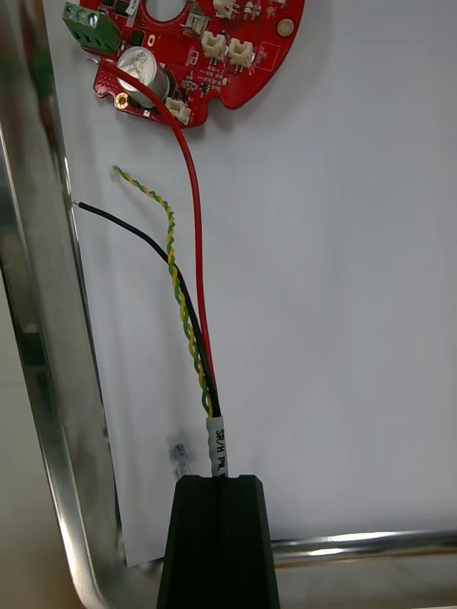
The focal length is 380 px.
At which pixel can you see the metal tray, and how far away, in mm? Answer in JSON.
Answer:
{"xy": [57, 428], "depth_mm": 152}

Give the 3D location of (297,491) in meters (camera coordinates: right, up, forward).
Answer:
(0.038, -0.092, 0.183)

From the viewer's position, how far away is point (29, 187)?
0.146 metres

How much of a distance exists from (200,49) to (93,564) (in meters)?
0.220

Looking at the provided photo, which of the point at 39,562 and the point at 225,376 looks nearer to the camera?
the point at 225,376

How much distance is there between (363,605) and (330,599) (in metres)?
0.014

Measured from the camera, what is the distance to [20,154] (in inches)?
5.61

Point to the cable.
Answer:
(200, 285)

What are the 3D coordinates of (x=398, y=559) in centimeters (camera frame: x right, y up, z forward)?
(8.5, -12.1, 17.7)

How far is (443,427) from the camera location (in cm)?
17.6

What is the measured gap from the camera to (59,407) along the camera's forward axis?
6.01 inches

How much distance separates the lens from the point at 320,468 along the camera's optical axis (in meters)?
0.181

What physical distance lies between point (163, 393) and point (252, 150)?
0.116 m

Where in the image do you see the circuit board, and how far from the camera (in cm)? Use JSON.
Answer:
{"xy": [204, 48], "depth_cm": 13.9}

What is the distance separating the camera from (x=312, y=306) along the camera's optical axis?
169 mm

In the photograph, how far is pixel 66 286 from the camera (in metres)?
0.162

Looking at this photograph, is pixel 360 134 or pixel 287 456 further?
pixel 287 456

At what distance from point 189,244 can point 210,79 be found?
0.214 ft

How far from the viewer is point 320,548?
0.601 feet
